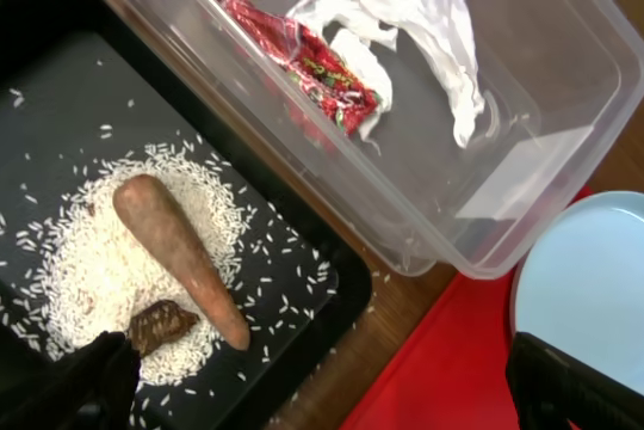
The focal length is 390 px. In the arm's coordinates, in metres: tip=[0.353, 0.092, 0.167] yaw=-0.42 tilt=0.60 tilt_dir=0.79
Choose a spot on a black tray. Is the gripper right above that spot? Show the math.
Black tray: at (12, 120)
Where the gripper would land: (260, 291)
Offset right in the image ≈ -0.158 m
Offset up in the image ≈ 0.108 m
Image right, in the arm's axes = (cos(yaw), sin(yaw)) = (cos(-0.42), sin(-0.42)) = (0.913, -0.408)
Image up, in the arm's axes = (-sin(yaw), cos(yaw)) = (0.408, 0.913)
Move = offset right × image right + offset up × image up = -0.158 × (0.913, -0.408) + 0.108 × (0.408, 0.913) = (-0.100, 0.163) m
Goal = tip + move = (0.353, 0.092) + (-0.100, 0.163) = (0.253, 0.255) m
Length of the move = √((-0.100)² + 0.163²) = 0.191 m
Lined up (within 0.02 m)? 0.191 ≥ 0.02, so no
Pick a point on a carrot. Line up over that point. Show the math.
Carrot: at (180, 256)
Where the gripper would land: (260, 291)
Offset right in the image ≈ -0.050 m
Offset up in the image ≈ 0.024 m
Image right, in the arm's axes = (cos(yaw), sin(yaw)) = (cos(-0.42), sin(-0.42)) = (0.913, -0.408)
Image up, in the arm's axes = (-sin(yaw), cos(yaw)) = (0.408, 0.913)
Move = offset right × image right + offset up × image up = -0.050 × (0.913, -0.408) + 0.024 × (0.408, 0.913) = (-0.036, 0.042) m
Goal = tip + move = (0.353, 0.092) + (-0.036, 0.042) = (0.317, 0.134) m
Length of the move = √((-0.036)² + 0.042²) = 0.055 m
Lined up already (within 0.02 m)? 0.055 ≥ 0.02, so no
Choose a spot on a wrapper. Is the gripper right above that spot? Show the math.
Wrapper: at (322, 65)
Where the gripper would land: (260, 291)
Offset right in the image ≈ 0.036 m
Offset up in the image ≈ 0.154 m
Image right, in the arm's axes = (cos(yaw), sin(yaw)) = (cos(-0.42), sin(-0.42)) = (0.913, -0.408)
Image up, in the arm's axes = (-sin(yaw), cos(yaw)) = (0.408, 0.913)
Move = offset right × image right + offset up × image up = 0.036 × (0.913, -0.408) + 0.154 × (0.408, 0.913) = (0.096, 0.126) m
Goal = tip + move = (0.353, 0.092) + (0.096, 0.126) = (0.449, 0.218) m
Length of the move = √(0.096² + 0.126²) = 0.158 m
Lined up (within 0.02 m)? 0.158 ≥ 0.02, so no
